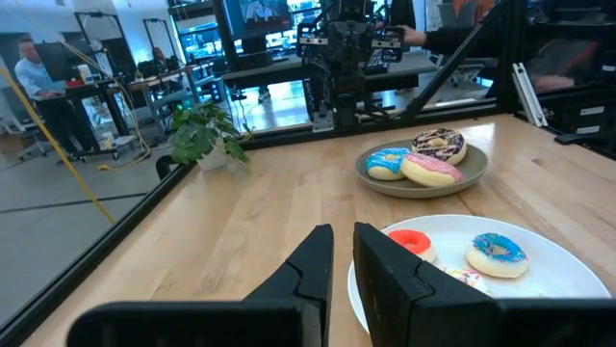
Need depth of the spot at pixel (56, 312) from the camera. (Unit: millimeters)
373 millimeters
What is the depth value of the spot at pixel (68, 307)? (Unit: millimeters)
376 millimeters
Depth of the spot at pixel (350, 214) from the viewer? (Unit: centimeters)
45.0 centimeters
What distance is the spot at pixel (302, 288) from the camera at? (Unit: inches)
2.4 inches
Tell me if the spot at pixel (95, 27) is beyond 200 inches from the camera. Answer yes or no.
No
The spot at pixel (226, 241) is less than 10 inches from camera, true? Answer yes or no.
No
